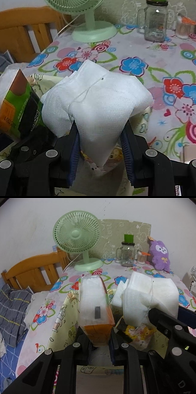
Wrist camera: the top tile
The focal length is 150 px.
### So how far away from us is the folded white cloth at (99, 99) in this picture? Measure in cm.
11.3

### Tell me if the spot at pixel (195, 84) is beyond 14 centimetres from the camera. True or false?
True.

### the spot at pixel (165, 55) further from lens than the spot at pixel (131, 134)
True or false?
True.

### what is distance of the spot at pixel (59, 115) to the camera
Measure in cm.
12.5

### Identify whichever of the spot at pixel (92, 120) and the spot at pixel (90, 7) lies farther from the camera.
spot at pixel (90, 7)

